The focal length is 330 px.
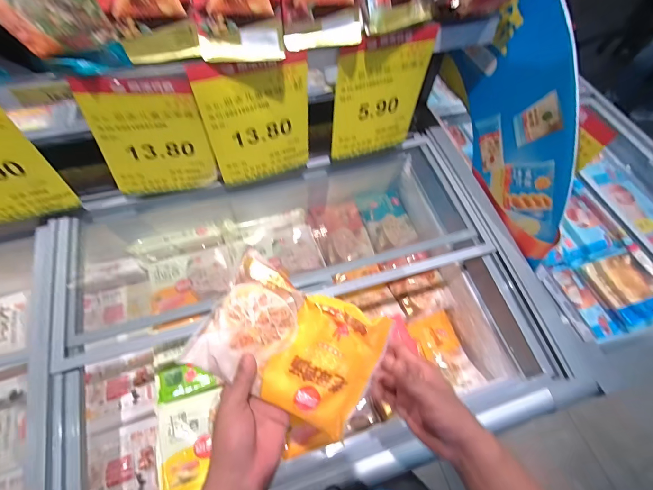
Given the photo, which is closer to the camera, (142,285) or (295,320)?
(295,320)

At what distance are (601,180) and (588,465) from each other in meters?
1.105

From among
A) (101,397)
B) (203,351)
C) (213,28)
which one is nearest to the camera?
(203,351)

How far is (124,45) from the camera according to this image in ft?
1.732

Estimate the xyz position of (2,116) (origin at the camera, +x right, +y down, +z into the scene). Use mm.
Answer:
(-537, -212, 552)

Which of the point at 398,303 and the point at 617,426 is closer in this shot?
the point at 398,303

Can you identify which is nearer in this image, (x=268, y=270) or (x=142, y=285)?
(x=268, y=270)

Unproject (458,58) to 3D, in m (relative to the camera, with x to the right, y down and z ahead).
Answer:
(0.328, -0.462, 0.828)

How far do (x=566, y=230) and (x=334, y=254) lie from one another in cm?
77.8

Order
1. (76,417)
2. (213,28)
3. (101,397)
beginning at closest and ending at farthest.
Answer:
1. (213,28)
2. (76,417)
3. (101,397)

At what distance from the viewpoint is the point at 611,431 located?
56.51 inches

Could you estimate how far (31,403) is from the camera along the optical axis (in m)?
0.582

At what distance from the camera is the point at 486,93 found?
30.81 inches

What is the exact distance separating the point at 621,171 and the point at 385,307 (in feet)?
3.383

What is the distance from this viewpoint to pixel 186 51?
21.75 inches

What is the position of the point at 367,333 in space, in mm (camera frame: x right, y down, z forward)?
(49, 106, 399)

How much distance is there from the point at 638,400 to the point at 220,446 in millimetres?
1868

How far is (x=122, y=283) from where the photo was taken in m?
1.008

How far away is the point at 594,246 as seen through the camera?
1.073m

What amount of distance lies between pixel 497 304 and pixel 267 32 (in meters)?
0.739

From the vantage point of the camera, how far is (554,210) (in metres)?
0.679

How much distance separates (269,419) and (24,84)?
61.5 centimetres

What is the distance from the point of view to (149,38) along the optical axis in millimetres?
537
